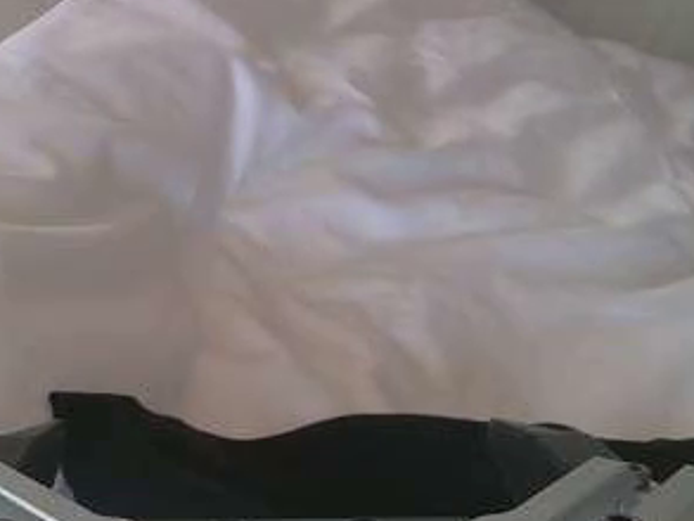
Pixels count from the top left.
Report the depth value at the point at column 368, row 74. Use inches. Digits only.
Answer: 28.9
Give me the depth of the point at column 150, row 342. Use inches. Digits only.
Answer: 12.6
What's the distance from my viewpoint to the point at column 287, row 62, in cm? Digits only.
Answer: 65.7
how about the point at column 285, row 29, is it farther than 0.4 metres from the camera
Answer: Yep
